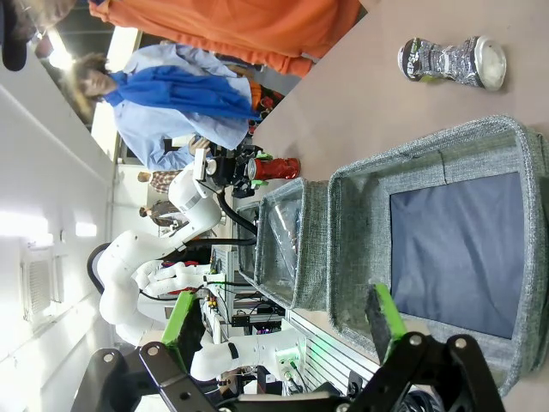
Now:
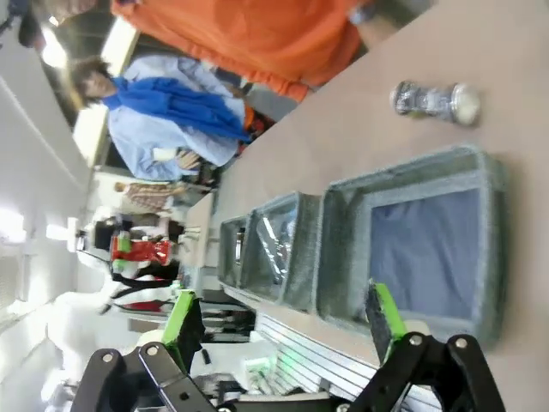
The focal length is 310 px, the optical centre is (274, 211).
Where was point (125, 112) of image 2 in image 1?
[128, 107]
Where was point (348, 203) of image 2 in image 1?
[361, 191]
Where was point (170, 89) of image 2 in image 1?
[170, 77]
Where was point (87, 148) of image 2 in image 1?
[107, 143]
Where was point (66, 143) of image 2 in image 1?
[84, 142]
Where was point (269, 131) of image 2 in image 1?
[275, 111]
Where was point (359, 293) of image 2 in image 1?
hidden
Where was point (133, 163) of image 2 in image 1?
[144, 156]
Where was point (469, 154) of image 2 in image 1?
[504, 131]
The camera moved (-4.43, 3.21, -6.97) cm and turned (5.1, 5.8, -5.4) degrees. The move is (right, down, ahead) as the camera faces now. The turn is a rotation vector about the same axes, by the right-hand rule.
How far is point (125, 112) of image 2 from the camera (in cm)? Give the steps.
In image 1: (128, 107)
Lens distortion: too large to triangulate
Depth ≈ 122.0 cm
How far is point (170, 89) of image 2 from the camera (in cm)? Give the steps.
In image 1: (170, 77)
Lens distortion: too large to triangulate
Depth ≈ 121.2 cm
